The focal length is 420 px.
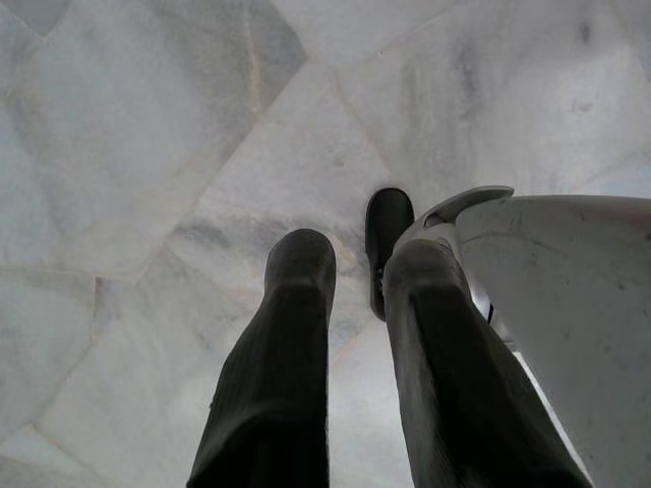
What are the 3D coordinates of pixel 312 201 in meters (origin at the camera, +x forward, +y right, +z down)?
(0.624, -0.025, -0.064)

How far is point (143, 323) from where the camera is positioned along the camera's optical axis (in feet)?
2.190

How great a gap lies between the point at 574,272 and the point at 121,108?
666 mm

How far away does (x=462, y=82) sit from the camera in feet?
1.950

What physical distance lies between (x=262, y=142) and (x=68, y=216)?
13.13 inches

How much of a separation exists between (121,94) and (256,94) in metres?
0.209

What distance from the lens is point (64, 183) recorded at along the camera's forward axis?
2.120 feet

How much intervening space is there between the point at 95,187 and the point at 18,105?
171 millimetres

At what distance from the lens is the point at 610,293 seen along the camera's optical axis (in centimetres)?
12.6

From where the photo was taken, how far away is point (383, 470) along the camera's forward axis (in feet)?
2.190

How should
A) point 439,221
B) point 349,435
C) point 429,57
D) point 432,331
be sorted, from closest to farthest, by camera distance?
1. point 432,331
2. point 439,221
3. point 429,57
4. point 349,435

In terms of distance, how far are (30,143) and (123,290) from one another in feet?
0.886

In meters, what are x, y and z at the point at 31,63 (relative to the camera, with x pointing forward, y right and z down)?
(0.628, -0.456, -0.277)

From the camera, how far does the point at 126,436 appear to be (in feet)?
2.280

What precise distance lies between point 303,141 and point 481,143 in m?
0.261

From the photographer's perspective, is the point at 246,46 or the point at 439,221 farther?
the point at 246,46

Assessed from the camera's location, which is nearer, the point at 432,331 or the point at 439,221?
the point at 432,331

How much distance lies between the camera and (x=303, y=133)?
613mm

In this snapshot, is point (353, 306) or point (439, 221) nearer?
point (439, 221)

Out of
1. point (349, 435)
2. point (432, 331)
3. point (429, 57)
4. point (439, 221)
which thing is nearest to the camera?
point (432, 331)

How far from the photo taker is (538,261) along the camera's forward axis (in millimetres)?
162

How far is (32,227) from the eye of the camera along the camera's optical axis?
658 millimetres

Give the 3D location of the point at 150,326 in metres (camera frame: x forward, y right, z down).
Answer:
(0.668, -0.290, 0.134)
